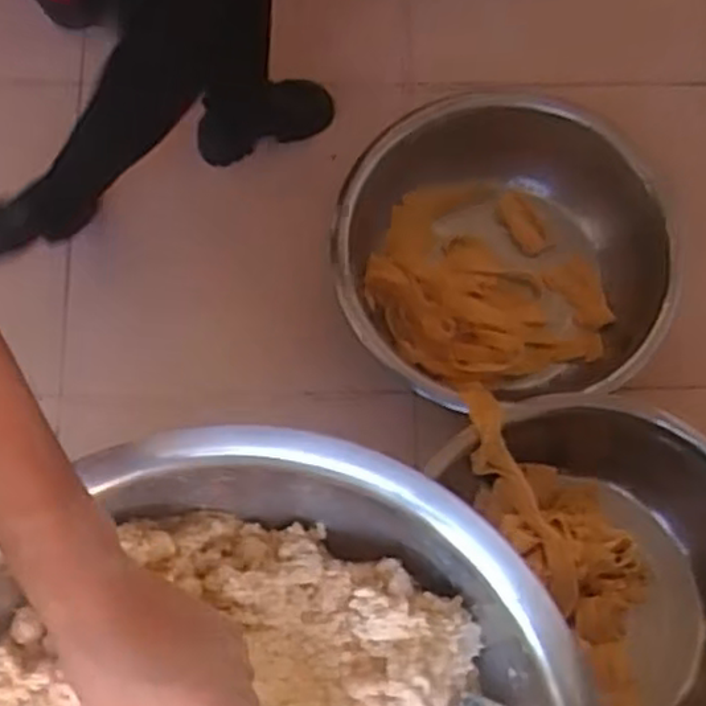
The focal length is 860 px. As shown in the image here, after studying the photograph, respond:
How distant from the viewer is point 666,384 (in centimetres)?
143.6

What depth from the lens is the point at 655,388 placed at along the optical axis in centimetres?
144.3

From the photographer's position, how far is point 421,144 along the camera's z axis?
1450 mm

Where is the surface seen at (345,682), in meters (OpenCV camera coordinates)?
(-0.005, 0.229, 0.584)

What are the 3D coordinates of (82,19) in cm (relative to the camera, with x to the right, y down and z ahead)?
(-46.8, -57.6, 153.3)

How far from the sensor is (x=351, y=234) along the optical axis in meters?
1.485

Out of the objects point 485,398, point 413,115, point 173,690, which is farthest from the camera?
point 413,115

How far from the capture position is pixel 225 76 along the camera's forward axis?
1.470 m

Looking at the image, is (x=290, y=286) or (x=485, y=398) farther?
(x=290, y=286)

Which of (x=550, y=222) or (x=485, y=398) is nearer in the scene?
(x=485, y=398)

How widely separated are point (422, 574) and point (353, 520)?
0.209 feet

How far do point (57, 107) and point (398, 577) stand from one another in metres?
1.293

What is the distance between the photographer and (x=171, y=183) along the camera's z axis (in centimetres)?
148.5

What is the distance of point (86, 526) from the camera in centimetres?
42.3

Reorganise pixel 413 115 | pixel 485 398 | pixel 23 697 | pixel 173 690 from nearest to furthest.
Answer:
pixel 173 690, pixel 23 697, pixel 485 398, pixel 413 115

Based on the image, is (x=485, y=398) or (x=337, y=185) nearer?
(x=485, y=398)

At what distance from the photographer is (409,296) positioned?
142.7 cm

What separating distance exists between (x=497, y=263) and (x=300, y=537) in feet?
3.096

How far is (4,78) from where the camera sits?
1607 mm

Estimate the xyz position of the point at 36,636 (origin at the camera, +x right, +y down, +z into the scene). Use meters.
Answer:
(-0.214, 0.192, 0.573)

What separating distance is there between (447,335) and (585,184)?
0.331 metres

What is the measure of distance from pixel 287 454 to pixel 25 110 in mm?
1288

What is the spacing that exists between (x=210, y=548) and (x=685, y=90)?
141.1 cm
